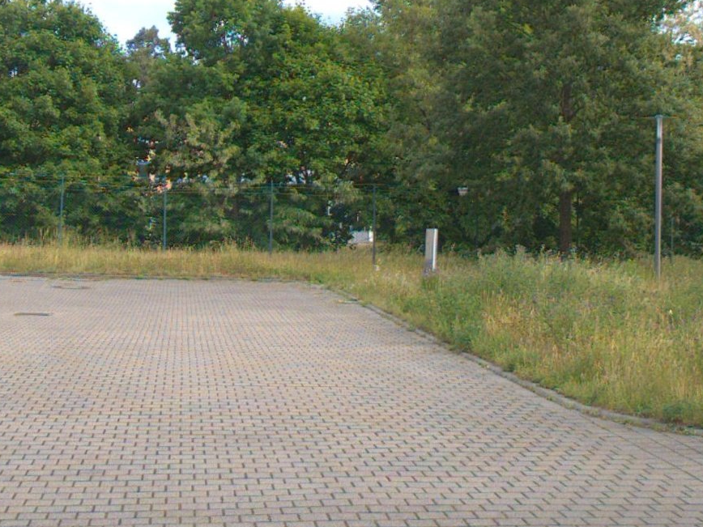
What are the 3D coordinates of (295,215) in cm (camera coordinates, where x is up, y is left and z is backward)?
(171, 210, -4877)

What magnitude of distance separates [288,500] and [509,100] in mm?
33296

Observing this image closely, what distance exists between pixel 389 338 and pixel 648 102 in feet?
62.2

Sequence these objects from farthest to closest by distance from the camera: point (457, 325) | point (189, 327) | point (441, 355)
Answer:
point (189, 327)
point (457, 325)
point (441, 355)

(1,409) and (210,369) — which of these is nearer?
(1,409)

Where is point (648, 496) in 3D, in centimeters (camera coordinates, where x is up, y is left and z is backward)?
(-126, -168, -758)

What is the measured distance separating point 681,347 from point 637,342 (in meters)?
0.72

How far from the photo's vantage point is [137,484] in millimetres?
7769

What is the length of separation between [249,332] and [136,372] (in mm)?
5138

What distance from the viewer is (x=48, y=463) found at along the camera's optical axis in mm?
8254

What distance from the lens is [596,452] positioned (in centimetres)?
888

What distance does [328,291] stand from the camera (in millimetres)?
25720

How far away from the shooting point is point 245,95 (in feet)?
164

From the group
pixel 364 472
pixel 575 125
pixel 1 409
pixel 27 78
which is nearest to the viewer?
pixel 364 472

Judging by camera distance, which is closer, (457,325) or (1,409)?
(1,409)

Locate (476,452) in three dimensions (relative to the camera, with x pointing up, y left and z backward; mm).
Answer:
(-1208, -837, -8899)

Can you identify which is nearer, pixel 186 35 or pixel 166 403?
pixel 166 403

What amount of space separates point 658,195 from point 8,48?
2745 centimetres

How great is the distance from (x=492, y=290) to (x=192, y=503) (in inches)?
408

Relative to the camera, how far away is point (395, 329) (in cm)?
1782

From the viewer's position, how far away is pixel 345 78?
48980mm

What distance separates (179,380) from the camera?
468 inches

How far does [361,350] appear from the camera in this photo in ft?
49.5
